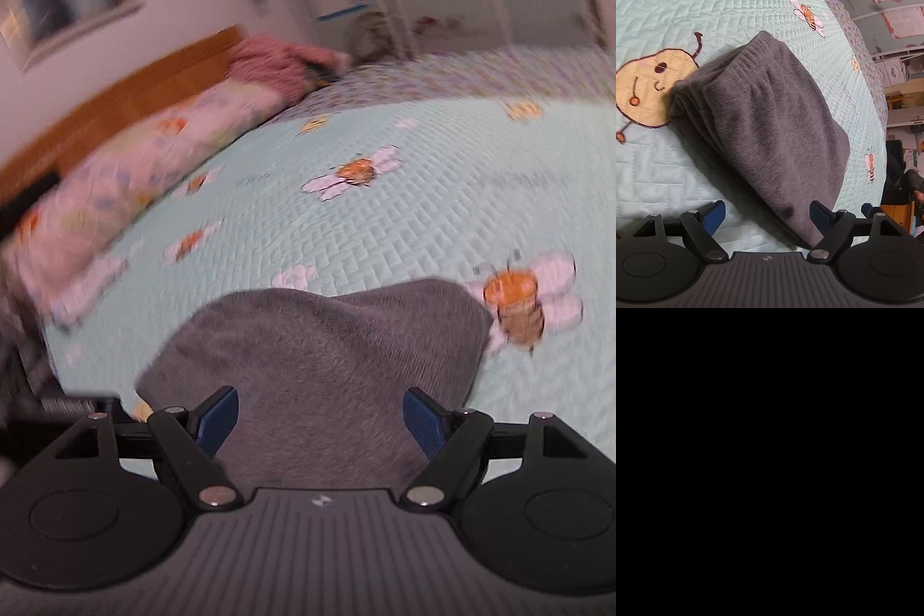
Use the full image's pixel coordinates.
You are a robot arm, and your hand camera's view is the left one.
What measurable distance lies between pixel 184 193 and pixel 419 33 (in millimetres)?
1977

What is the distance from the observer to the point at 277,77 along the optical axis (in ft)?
3.981

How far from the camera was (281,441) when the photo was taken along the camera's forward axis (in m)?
0.219

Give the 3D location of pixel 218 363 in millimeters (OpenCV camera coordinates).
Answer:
(-75, 47, 288)

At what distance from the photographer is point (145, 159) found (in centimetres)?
92.9

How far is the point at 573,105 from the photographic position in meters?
0.472

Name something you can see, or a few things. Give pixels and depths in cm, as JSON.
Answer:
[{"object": "floral pillow", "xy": [133, 190], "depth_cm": 90.8}, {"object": "bedspread", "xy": [418, 214], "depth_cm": 40.9}, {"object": "pink cloth", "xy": [284, 67], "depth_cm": 122.0}, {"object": "wooden headboard", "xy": [100, 123], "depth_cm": 122.2}]

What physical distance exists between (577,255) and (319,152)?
0.577 m

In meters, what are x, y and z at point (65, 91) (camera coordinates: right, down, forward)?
(-1.171, -1.025, 1.133)

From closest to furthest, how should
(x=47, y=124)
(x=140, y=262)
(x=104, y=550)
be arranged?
(x=104, y=550), (x=140, y=262), (x=47, y=124)

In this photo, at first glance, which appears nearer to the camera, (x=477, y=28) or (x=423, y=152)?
(x=423, y=152)

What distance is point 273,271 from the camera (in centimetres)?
44.3

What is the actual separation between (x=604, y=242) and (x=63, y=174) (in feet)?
5.536

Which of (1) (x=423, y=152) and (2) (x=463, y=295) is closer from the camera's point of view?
(2) (x=463, y=295)

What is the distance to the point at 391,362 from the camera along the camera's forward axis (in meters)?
0.223

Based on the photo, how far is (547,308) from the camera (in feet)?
0.798

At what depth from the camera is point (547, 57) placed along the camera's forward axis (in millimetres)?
762

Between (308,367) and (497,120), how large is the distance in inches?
23.21
